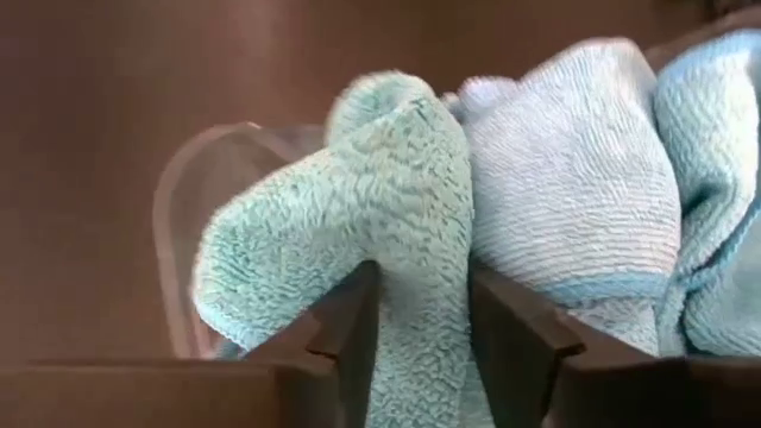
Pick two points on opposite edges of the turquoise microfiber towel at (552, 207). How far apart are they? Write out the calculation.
Physical span ≈ 5.1 cm
Edges: (475, 219), (677, 188)
Apparent span = √((677 - 475)² + (219 - 188)²) = 204 px
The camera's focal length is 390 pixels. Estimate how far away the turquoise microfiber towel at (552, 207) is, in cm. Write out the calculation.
Depth = focal length · physical span / apparent span = 390 · 5.1 / 204 = 9.7 cm
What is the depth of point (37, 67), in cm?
22.9
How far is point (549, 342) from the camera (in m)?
0.062
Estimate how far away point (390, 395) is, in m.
0.106
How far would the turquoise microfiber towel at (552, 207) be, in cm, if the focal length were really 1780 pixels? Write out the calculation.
Depth = focal length · physical span / apparent span = 1780 · 5.1 / 204 = 44.5 cm
